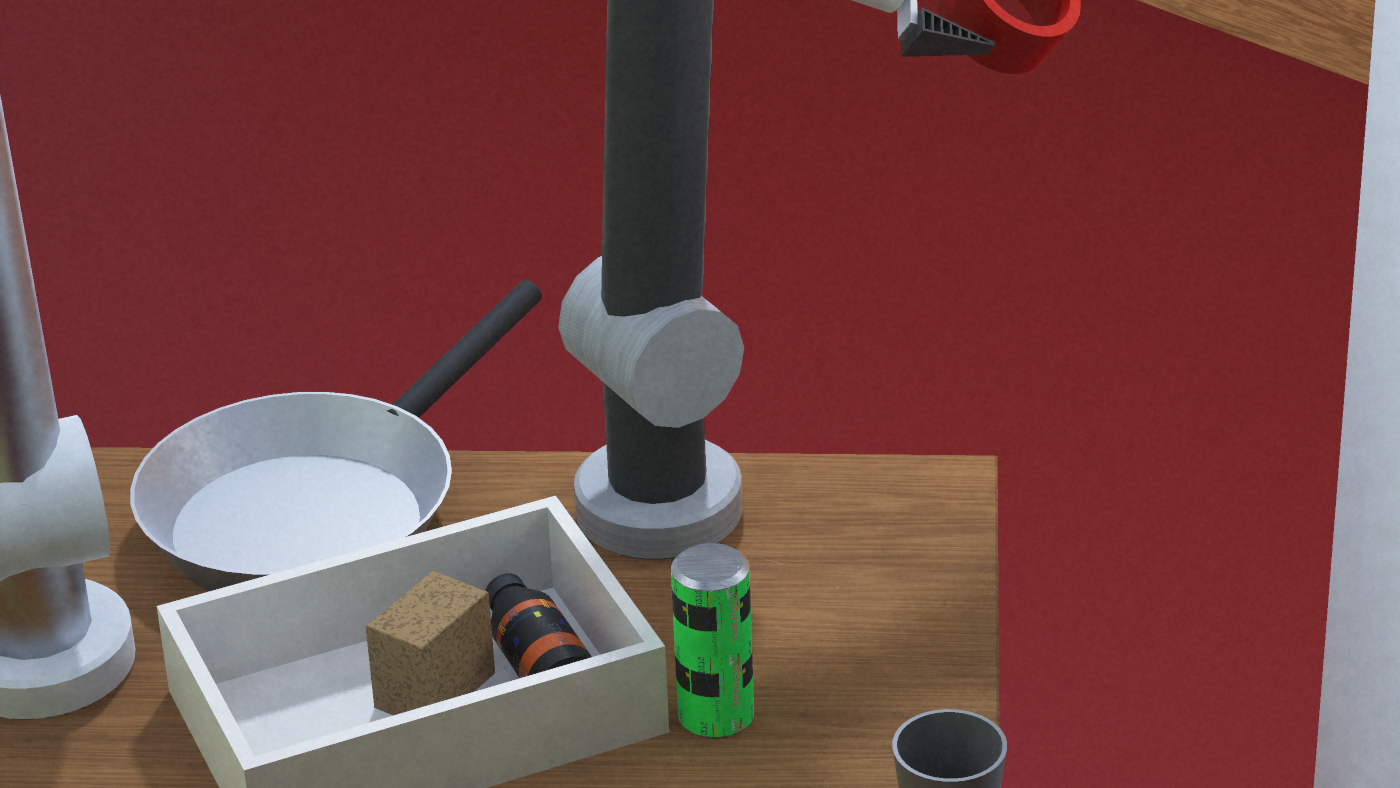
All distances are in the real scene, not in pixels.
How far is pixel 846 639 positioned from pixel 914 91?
2.587 meters

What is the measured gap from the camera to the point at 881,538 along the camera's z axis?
8.659ft

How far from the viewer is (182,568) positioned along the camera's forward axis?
260.1 centimetres

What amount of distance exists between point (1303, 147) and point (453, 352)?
236.0 centimetres

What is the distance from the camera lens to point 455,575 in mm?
2554

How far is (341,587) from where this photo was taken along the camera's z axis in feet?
8.259

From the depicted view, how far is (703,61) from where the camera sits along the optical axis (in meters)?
2.455

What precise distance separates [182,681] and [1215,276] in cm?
240.5

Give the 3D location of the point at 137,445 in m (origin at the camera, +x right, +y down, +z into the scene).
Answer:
(-0.691, 0.063, 4.354)

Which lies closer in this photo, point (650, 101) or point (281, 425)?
point (650, 101)

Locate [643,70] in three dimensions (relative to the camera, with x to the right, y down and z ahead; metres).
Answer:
(-0.039, -0.223, 2.441)

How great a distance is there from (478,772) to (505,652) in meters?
0.118

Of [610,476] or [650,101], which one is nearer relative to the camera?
[650,101]

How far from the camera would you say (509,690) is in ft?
7.807

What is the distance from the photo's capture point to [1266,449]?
4.264m

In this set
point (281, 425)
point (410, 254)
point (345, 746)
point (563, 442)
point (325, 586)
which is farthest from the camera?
point (410, 254)

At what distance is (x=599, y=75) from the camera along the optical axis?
5.117 meters
